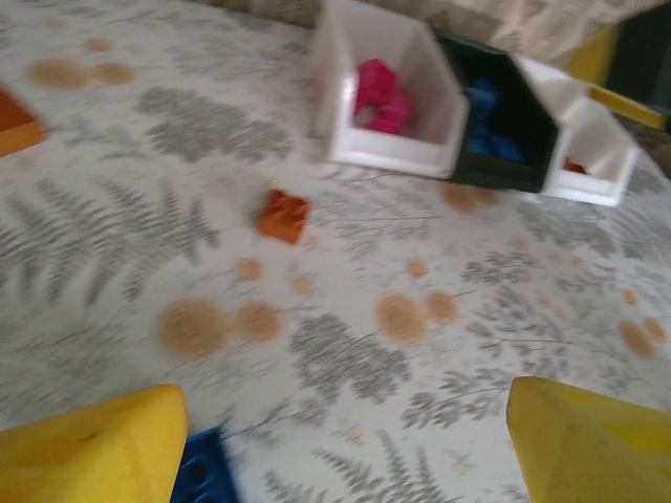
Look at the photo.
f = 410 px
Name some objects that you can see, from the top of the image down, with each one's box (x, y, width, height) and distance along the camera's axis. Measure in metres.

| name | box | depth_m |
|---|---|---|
| white plastic bin | [309, 0, 160, 179] | 0.425 |
| black plastic bin | [436, 32, 123, 161] | 0.455 |
| white plastic bin | [519, 59, 121, 147] | 0.497 |
| pink toy brick | [354, 59, 42, 56] | 0.401 |
| blue toy brick | [469, 79, 31, 44] | 0.472 |
| orange toy brick | [0, 88, 44, 68] | 0.261 |
| pink toy brick | [380, 93, 31, 31] | 0.406 |
| pink toy brick | [367, 115, 36, 20] | 0.397 |
| blue toy brick | [490, 135, 36, 28] | 0.442 |
| blue toy brick | [467, 137, 26, 18] | 0.417 |
| orange toy brick | [258, 190, 52, 54] | 0.295 |
| blue toy brick | [171, 428, 69, 75] | 0.188 |

